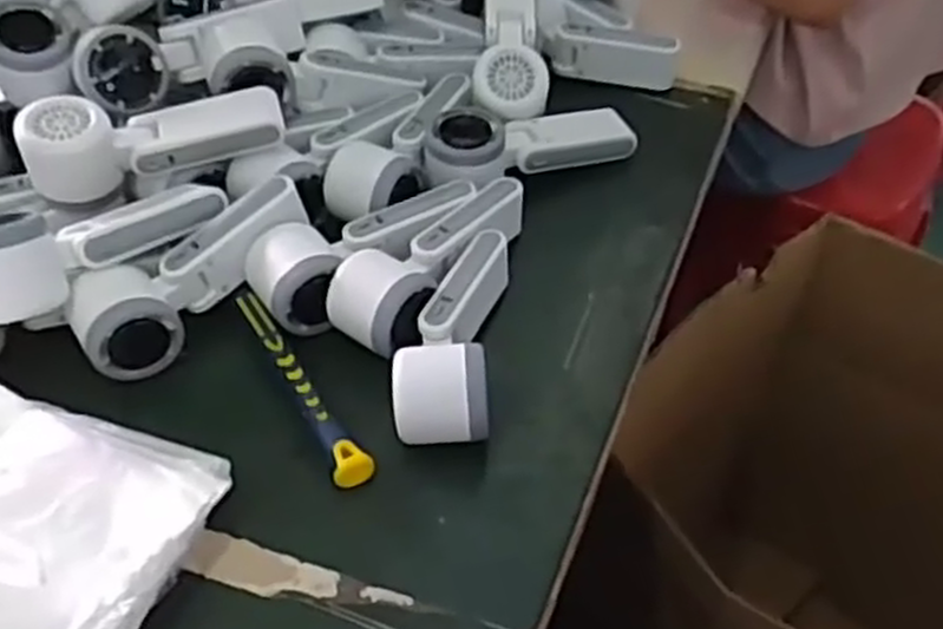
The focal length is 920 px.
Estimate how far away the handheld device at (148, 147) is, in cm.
62.4
